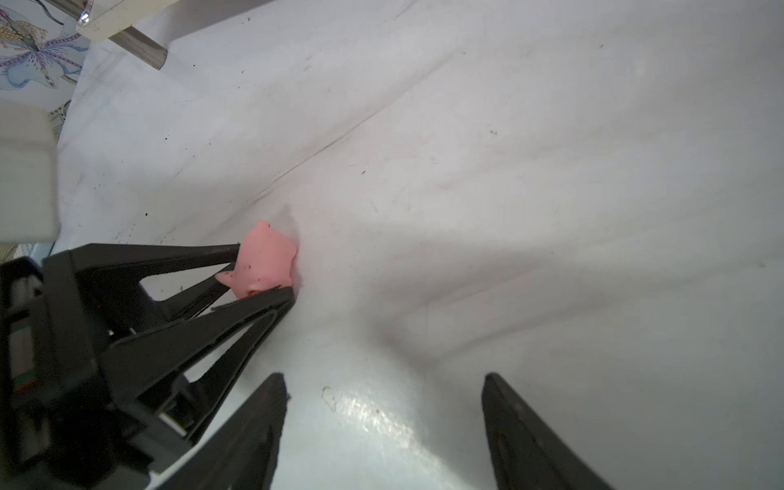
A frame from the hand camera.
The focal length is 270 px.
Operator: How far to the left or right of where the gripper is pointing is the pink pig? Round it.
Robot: left: 6 cm
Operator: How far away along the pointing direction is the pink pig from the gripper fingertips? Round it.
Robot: about 6 cm
